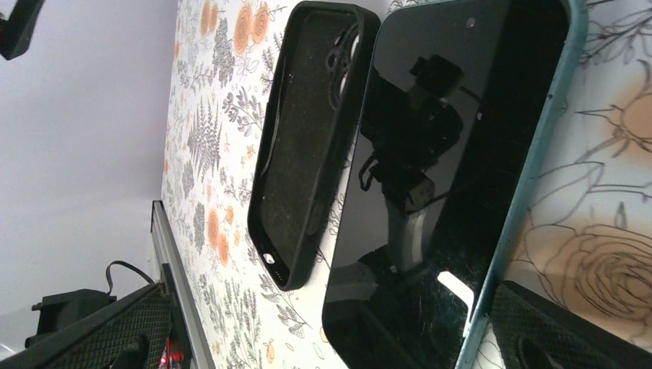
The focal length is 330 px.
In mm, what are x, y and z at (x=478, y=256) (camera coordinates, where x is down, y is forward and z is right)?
(20, 94, 43)

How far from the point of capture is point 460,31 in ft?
0.326

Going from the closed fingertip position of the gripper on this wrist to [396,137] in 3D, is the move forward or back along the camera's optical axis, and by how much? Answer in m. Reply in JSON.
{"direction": "forward", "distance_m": 0.026}

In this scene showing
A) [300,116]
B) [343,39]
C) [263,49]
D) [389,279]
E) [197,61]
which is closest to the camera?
[389,279]

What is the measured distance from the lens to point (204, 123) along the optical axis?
38.3cm

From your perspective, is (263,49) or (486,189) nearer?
(486,189)

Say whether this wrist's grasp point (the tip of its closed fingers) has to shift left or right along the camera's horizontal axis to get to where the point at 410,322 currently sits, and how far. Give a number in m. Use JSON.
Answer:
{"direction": "right", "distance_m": 0.027}

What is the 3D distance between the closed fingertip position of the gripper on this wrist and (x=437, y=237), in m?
0.039

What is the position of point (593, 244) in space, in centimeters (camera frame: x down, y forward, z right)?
(1.4, 7.9, 6.4)

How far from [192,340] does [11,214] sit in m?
0.468

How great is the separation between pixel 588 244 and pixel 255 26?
0.259 meters

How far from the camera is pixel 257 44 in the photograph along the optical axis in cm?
25.6

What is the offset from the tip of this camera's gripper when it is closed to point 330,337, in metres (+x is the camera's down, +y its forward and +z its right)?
(0.037, 0.059, 0.000)

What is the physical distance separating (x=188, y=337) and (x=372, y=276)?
0.367 meters

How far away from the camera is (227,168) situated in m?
0.312

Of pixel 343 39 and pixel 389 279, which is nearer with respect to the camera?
pixel 389 279

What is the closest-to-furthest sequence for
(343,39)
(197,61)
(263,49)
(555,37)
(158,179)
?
(555,37)
(343,39)
(263,49)
(197,61)
(158,179)

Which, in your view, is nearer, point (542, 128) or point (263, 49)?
point (542, 128)

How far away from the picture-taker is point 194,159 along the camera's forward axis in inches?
16.66

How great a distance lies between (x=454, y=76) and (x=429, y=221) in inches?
1.82

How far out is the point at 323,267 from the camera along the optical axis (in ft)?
0.572

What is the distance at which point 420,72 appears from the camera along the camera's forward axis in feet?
0.367

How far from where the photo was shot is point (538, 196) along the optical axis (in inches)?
3.50

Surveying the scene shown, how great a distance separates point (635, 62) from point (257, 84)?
0.224m

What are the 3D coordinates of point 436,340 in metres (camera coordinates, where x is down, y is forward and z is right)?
(0.049, 0.106, 0.035)

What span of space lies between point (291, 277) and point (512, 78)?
0.138 meters

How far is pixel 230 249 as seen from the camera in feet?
0.980
